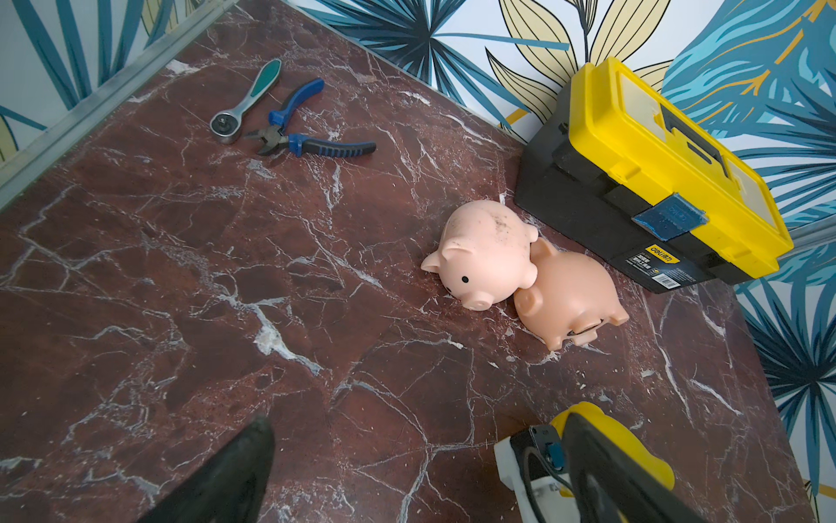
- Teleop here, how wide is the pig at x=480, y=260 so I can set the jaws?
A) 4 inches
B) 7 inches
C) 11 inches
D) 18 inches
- A
